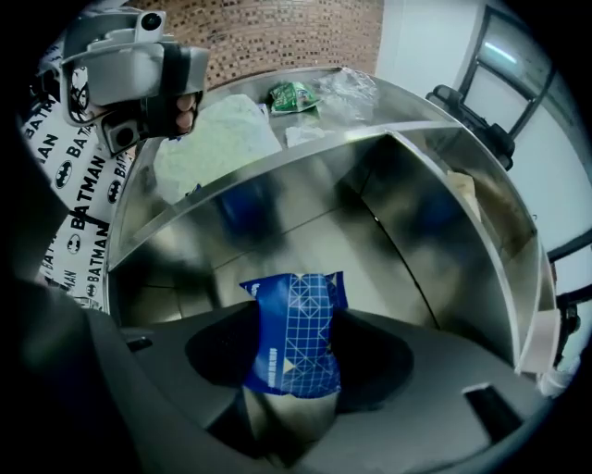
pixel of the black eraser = black eraser not visible
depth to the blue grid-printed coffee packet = 8 cm
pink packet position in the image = not in frame
